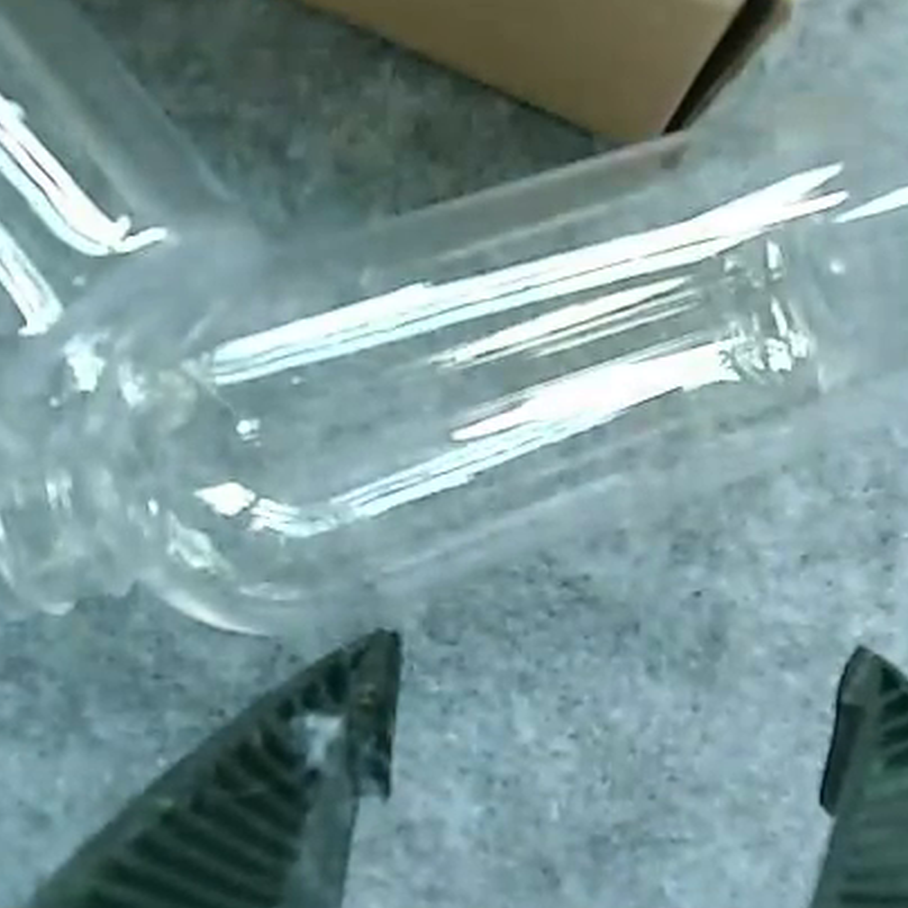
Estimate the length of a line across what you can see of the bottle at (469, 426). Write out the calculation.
Physical size ~ 4.9 cm
Edges: (423, 212), (497, 557)
Size in pixels = sqrt((497 - 423)**2 + (557 - 212)**2) = 353 px
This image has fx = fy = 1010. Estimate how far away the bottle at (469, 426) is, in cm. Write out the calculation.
Depth = focal length * physical size / size in pixels = 1010 * 4.9 / 353 = 14.0 cm
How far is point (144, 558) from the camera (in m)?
0.13
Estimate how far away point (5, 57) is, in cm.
13.8
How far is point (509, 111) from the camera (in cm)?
14.4
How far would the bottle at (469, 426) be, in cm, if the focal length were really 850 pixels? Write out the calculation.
Depth = focal length * physical size / size in pixels = 850 * 4.9 / 353 = 11.8 cm
